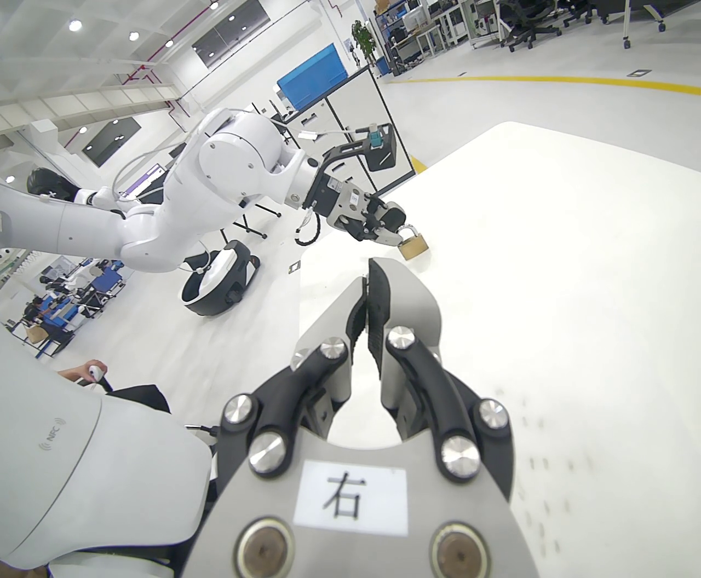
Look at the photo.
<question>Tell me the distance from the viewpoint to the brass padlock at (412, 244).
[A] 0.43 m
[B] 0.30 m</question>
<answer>A</answer>
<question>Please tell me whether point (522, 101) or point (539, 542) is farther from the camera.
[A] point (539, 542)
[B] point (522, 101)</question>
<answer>B</answer>
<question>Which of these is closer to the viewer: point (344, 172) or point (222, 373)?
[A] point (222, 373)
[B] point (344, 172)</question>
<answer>A</answer>
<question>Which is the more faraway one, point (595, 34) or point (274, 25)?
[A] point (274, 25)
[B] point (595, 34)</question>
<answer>A</answer>
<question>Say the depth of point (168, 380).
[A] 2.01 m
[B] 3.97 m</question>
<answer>A</answer>
